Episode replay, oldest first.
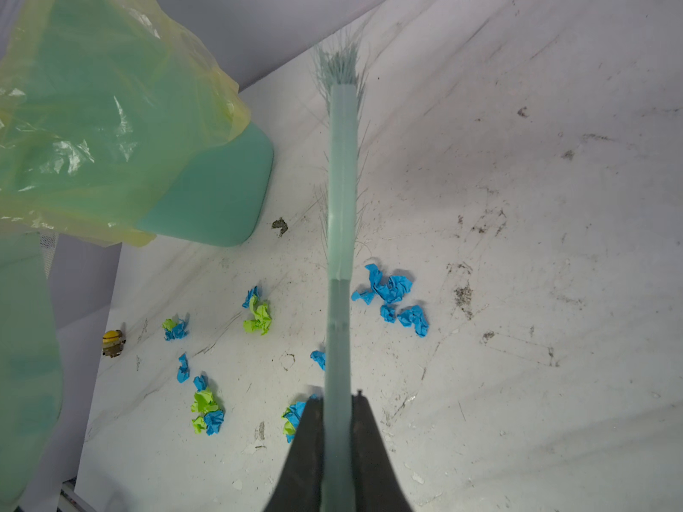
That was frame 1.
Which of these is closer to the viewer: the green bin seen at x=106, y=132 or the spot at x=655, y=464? spot at x=655, y=464
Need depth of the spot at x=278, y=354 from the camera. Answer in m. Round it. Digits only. 0.36
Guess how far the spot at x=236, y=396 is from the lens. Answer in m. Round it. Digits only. 0.39
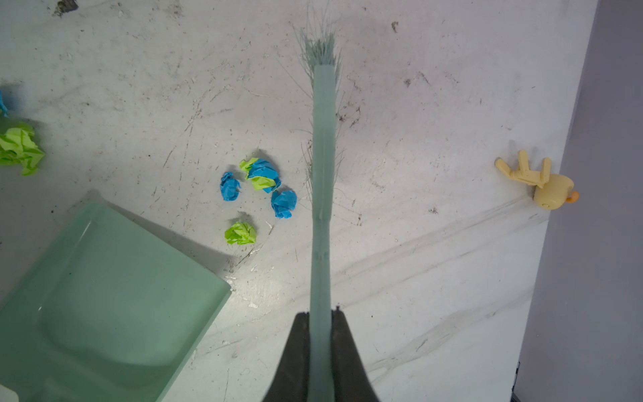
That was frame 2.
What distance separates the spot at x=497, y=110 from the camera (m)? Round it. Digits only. 0.28
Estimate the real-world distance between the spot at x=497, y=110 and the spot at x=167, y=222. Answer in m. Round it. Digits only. 0.40
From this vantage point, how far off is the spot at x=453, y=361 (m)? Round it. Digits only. 0.31
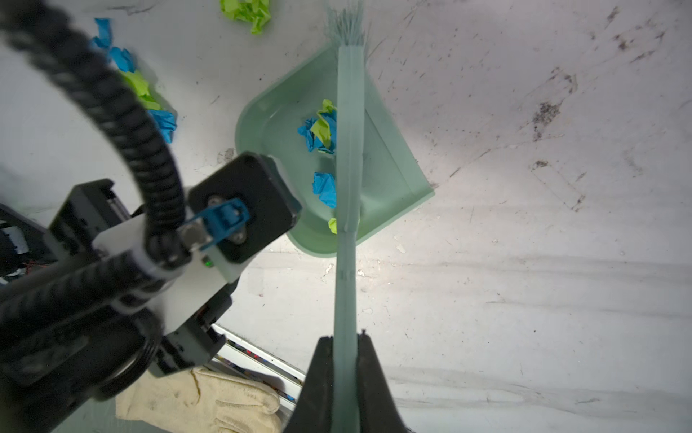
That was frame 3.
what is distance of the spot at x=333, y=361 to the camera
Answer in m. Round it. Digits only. 0.08
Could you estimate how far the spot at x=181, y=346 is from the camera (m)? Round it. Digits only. 0.13
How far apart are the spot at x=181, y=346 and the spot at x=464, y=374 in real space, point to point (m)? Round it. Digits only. 0.26
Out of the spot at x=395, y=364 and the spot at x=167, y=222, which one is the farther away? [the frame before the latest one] spot at x=395, y=364
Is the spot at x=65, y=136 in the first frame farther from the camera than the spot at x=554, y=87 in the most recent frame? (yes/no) yes
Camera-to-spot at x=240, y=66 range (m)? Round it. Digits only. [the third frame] 0.22
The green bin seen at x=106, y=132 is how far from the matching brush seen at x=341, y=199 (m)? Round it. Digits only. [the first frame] 0.26
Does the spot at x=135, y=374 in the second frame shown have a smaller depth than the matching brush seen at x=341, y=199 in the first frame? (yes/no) no
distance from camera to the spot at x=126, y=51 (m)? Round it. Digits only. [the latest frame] 0.23
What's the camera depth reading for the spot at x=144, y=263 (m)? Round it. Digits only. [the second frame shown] 0.21
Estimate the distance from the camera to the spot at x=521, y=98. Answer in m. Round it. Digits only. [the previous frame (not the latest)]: 0.29
